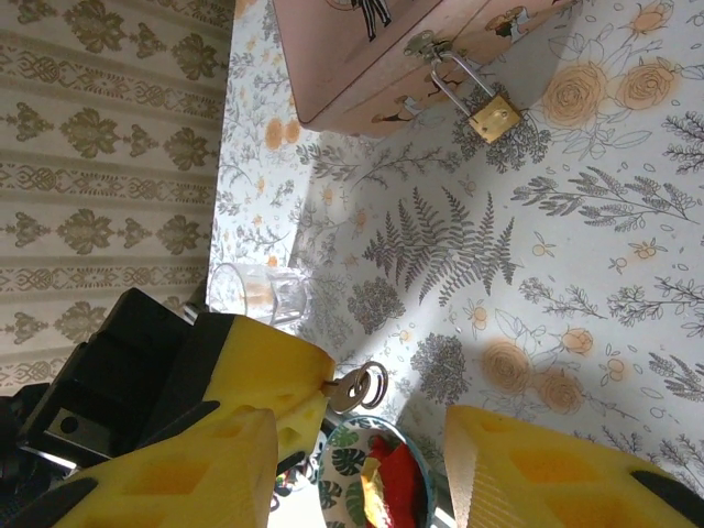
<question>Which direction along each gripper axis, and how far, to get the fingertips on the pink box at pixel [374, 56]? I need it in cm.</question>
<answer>The hand-frame displacement from the fingertips to the pink box at pixel [374, 56] is 1.4 centimetres right, 7.6 centimetres up and 25.7 centimetres forward.</answer>
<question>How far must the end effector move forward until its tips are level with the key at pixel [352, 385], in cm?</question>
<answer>Close to 3.7 centimetres.</answer>
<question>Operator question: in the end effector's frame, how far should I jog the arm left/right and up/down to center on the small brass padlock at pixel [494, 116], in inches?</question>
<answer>Move the gripper 3.9 inches right and 1.5 inches up.</answer>
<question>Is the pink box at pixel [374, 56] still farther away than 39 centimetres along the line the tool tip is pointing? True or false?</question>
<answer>False.</answer>
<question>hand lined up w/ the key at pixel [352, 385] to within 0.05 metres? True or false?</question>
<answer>True.</answer>
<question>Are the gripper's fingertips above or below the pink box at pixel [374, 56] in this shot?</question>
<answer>The gripper's fingertips appear below the pink box at pixel [374, 56] in the shot.</answer>
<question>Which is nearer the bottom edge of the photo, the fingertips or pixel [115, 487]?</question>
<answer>Pixel [115, 487] is nearer the bottom of the photo than the fingertips.</answer>
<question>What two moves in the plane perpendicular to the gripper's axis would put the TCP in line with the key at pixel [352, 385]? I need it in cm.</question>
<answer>The sideways and vertical offset from the gripper's axis to the key at pixel [352, 385] is 0.2 centimetres left and 2.0 centimetres down.</answer>
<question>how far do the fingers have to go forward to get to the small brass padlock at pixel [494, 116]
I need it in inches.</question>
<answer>I'd say 9.7 inches.</answer>
